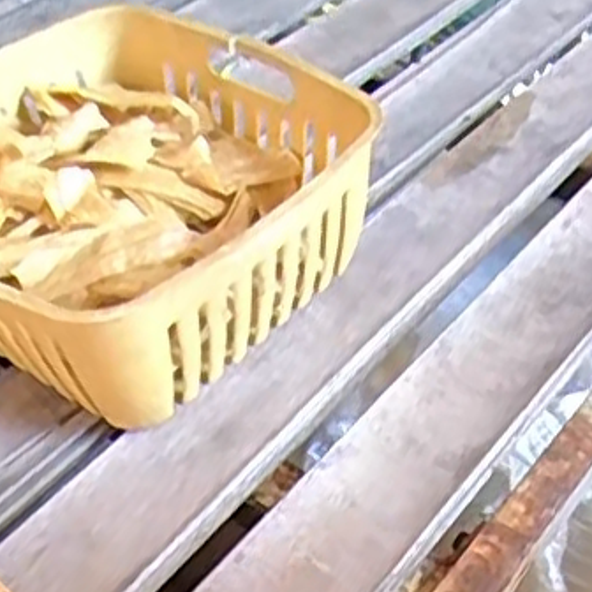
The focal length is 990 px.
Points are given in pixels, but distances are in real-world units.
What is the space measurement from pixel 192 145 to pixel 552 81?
0.24 metres

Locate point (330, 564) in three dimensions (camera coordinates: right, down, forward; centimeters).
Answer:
(1.3, 10.5, 37.7)

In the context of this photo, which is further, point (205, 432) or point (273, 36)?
point (273, 36)

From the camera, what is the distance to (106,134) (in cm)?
47.8

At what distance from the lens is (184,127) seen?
490mm

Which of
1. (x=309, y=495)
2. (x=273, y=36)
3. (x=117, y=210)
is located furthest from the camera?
(x=273, y=36)

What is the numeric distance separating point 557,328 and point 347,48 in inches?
10.15

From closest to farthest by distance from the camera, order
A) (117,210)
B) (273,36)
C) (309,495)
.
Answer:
(309,495) → (117,210) → (273,36)

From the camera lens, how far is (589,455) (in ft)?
1.35

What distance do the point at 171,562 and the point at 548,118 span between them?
346 millimetres

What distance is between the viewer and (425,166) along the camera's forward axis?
0.55 meters

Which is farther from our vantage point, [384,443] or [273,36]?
[273,36]

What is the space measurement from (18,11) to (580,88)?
352 mm

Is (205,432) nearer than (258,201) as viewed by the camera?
Yes

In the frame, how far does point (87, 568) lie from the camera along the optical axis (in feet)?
1.23

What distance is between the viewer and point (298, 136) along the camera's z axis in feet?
1.60

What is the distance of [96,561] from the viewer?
1.241ft

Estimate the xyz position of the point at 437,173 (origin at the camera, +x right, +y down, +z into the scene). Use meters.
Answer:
(0.077, -0.065, 0.543)

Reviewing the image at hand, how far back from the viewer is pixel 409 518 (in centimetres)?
38.7

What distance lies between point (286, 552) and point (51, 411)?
0.399 ft

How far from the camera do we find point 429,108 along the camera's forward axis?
0.58 m

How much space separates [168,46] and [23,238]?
130 mm

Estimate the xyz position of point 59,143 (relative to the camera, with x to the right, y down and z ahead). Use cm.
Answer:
(-10.3, -6.5, 46.7)
